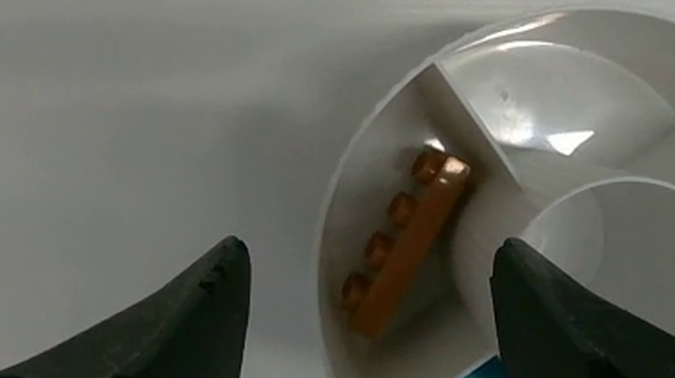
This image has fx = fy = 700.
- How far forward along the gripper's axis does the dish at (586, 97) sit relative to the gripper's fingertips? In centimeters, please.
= 10.1
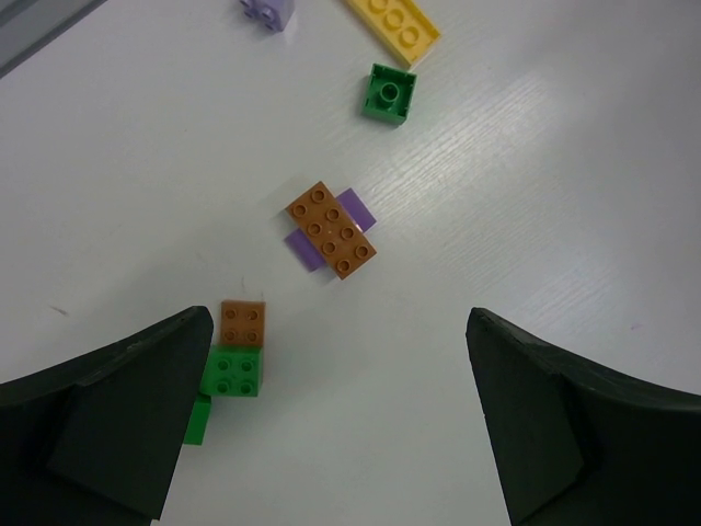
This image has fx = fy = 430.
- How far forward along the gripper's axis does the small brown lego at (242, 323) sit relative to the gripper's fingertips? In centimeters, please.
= 8.6
